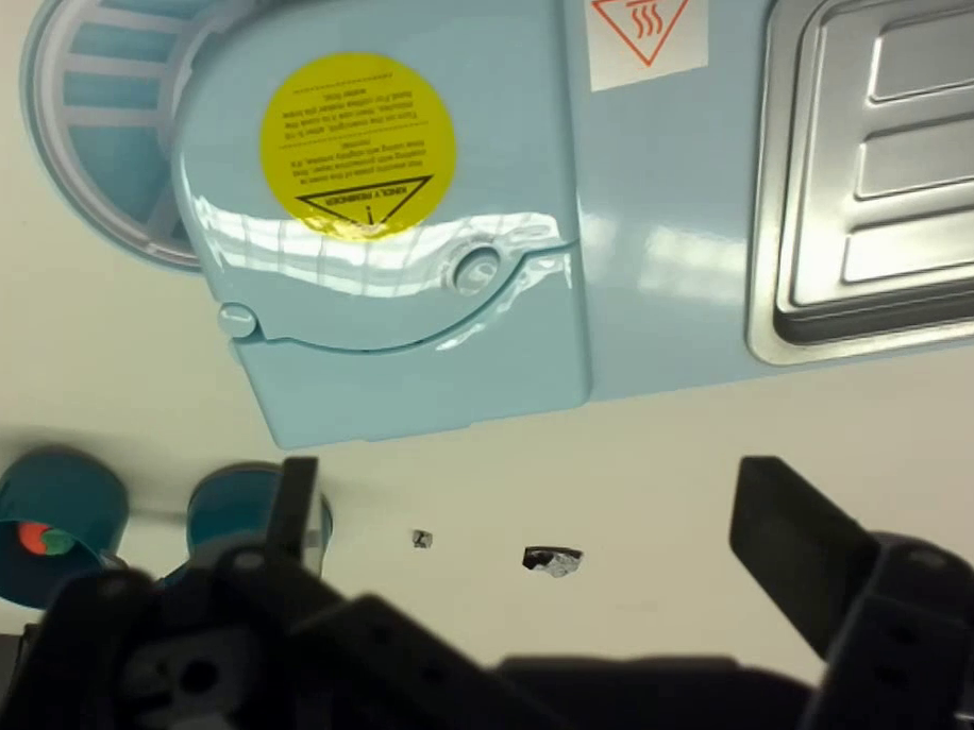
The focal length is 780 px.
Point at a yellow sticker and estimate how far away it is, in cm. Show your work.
Pixel: (356, 131)
Edge pixels: (261, 147), (455, 147)
Apparent span = 455 - 261 = 194 px
Actual span ≈ 6.4 cm
Depth = focal length · actual span / apparent span = 780 · 6.4 / 194 = 25.7 cm
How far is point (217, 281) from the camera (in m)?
0.292
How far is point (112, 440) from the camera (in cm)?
63.2
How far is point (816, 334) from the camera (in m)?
0.305
